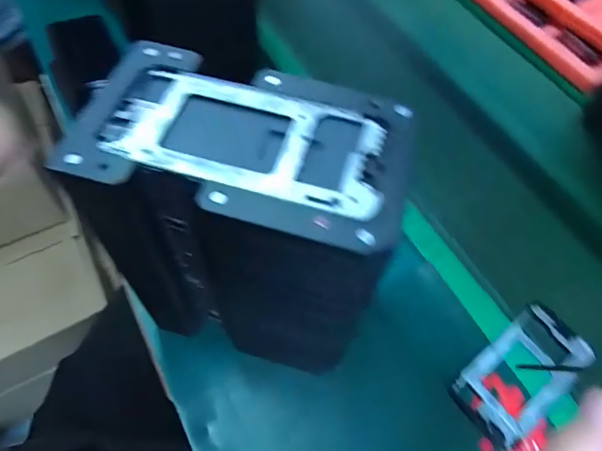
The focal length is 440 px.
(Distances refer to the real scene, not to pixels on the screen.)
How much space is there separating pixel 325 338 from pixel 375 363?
0.204 metres

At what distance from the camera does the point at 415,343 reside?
19.89 inches

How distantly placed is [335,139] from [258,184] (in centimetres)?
5.7

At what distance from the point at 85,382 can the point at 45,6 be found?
0.792 metres

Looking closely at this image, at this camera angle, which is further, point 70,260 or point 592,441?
point 70,260

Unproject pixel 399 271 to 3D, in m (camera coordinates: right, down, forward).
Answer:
(0.113, 0.053, 0.501)

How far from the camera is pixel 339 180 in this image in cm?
23.8

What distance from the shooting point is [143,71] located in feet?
0.882

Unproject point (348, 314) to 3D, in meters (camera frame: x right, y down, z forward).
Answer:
(0.032, 0.060, 0.293)

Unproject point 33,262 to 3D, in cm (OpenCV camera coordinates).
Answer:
(-48.4, 6.8, 79.2)

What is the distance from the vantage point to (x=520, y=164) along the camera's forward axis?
0.582m

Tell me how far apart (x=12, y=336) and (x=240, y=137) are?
2.382ft

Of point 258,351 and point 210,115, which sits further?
point 258,351

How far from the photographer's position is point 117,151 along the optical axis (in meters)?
0.238

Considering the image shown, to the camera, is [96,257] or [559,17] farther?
[96,257]

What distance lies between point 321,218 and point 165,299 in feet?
0.706

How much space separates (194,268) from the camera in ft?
1.123

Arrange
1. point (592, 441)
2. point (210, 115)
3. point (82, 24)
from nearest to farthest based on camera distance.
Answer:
point (592, 441)
point (210, 115)
point (82, 24)

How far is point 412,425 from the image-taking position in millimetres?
487

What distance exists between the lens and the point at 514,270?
49.8 cm

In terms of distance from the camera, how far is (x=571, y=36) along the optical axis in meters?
0.721

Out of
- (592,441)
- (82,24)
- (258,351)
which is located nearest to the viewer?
(592,441)

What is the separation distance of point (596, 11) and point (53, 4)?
102.2cm
